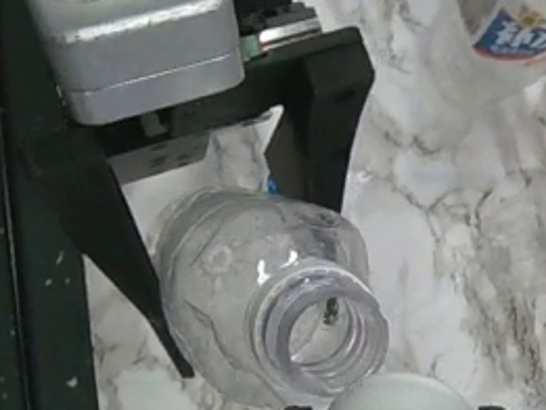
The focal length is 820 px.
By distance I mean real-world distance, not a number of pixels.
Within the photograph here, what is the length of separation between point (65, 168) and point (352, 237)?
0.081 meters

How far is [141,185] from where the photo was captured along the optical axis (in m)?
0.497

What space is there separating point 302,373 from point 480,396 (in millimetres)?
316

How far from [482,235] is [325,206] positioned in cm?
23.8

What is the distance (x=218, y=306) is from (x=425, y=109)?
33.6cm

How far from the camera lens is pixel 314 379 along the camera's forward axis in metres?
0.207

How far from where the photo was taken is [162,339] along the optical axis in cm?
31.9

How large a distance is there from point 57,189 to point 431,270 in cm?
30.0

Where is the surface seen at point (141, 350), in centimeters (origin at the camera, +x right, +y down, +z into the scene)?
(-7.3, 8.3, 47.9)

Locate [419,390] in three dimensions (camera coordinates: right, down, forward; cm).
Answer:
(2.5, 3.2, 14.0)

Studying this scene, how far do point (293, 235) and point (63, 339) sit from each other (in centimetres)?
29.9

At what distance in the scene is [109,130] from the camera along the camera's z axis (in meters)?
0.283

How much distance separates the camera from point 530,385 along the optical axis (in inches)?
19.38

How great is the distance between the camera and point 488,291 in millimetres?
502

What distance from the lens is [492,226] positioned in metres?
0.510

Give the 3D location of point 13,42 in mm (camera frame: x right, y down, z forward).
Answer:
(-141, -88, 510)

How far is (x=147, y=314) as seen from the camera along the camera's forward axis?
304 mm

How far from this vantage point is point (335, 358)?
0.678 ft
